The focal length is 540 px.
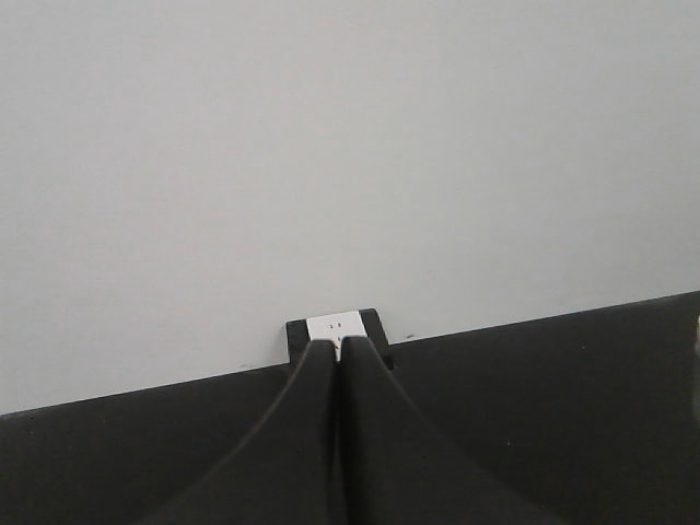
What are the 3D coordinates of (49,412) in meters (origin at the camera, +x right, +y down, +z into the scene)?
(-0.410, 0.249, 0.775)

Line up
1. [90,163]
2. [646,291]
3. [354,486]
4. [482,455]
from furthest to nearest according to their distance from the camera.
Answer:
1. [646,291]
2. [90,163]
3. [482,455]
4. [354,486]

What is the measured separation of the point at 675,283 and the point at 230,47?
0.883 m

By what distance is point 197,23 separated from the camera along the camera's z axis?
719 mm

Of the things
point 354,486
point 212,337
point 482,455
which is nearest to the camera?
point 354,486

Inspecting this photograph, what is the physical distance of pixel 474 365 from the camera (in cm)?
79.4

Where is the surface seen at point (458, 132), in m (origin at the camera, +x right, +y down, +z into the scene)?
(0.188, -0.164, 0.838)

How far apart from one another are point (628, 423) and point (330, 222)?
46.6 centimetres

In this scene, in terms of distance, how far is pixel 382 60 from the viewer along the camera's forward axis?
783 mm

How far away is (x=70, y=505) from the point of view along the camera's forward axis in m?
0.568

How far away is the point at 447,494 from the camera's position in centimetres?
6.3

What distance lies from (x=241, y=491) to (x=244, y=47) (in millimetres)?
744

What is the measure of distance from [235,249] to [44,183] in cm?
26.9

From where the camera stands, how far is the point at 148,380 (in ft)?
2.701

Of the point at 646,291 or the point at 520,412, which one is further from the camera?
the point at 646,291

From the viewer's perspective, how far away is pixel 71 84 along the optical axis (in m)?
0.707

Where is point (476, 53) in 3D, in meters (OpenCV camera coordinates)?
(0.207, -0.277, 0.810)

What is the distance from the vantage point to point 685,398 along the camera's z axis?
0.657 meters

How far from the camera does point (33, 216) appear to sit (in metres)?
0.732

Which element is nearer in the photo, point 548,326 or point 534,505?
point 534,505

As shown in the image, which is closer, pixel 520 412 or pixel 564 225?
pixel 520 412

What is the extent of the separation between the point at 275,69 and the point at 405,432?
0.732 m

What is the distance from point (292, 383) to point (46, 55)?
748mm
